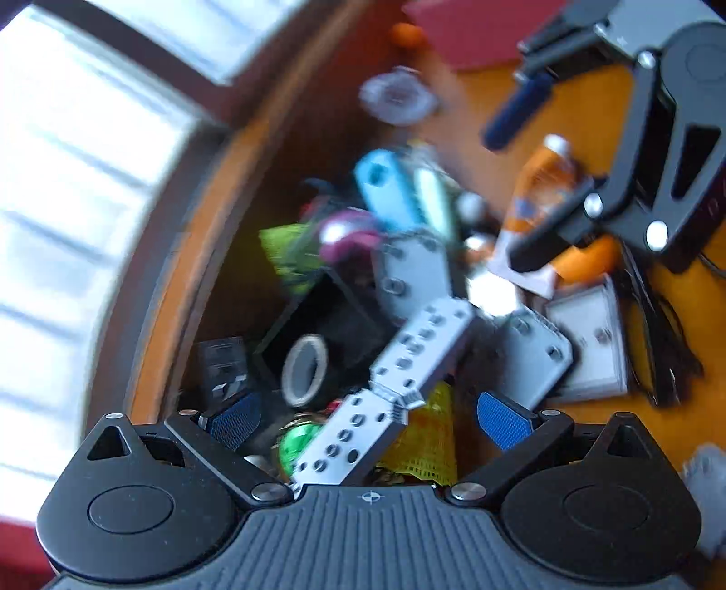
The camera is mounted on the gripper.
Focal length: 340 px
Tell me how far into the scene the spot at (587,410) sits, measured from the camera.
15.4 centimetres.
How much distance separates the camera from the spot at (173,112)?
39.3 centimetres.
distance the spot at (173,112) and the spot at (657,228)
58.1 centimetres.
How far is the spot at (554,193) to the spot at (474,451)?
17.2 centimetres.
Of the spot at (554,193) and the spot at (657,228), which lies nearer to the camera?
The spot at (657,228).
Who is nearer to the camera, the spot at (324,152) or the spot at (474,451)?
The spot at (474,451).
